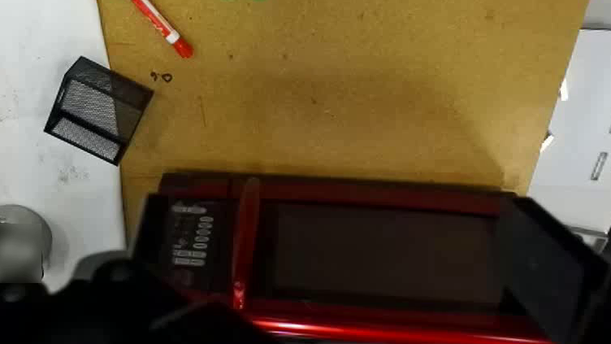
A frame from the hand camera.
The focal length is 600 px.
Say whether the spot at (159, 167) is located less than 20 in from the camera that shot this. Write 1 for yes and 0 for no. 0
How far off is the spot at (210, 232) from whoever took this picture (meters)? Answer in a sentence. The spot at (210, 232) sits 0.752 m from the camera.
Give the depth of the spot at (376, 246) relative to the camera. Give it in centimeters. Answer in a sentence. The estimated depth of the spot at (376, 246) from the camera is 74.7 cm.
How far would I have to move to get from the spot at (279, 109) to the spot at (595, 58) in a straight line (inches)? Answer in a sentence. The spot at (279, 109) and the spot at (595, 58) are 19.7 in apart.
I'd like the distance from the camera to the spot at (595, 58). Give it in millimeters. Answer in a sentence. The depth of the spot at (595, 58) is 954 mm.
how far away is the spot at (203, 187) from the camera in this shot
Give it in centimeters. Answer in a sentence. The z-distance from the camera to the spot at (203, 187) is 82.3 cm.
